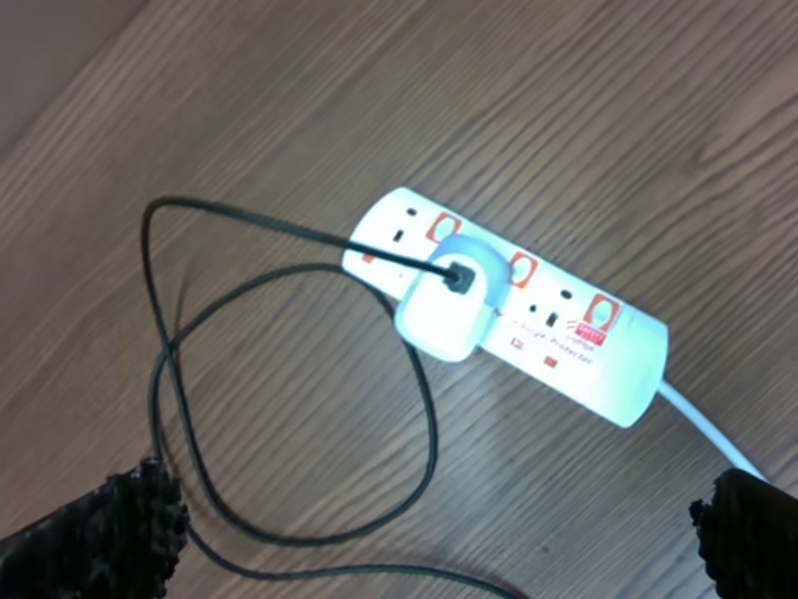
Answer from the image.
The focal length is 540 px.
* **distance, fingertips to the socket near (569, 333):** 23.3 centimeters.
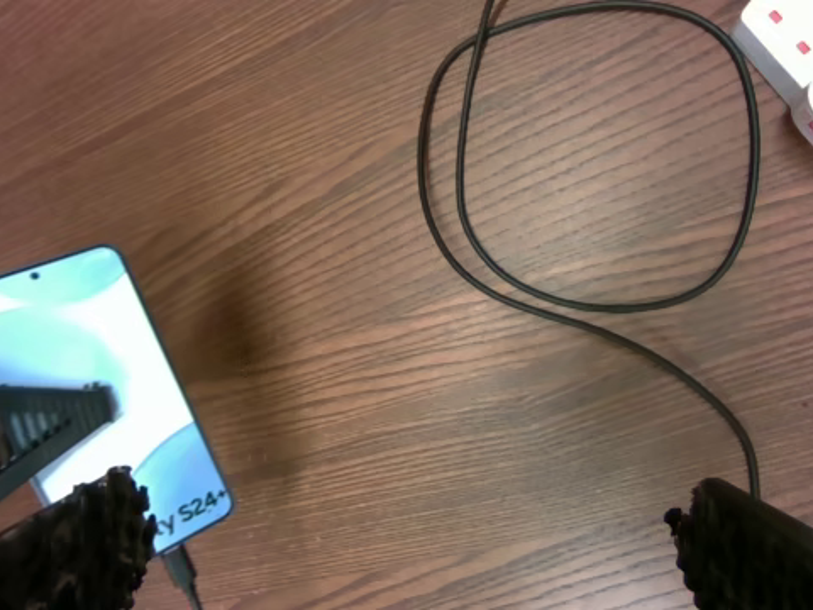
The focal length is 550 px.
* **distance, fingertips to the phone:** 23.4 centimeters.
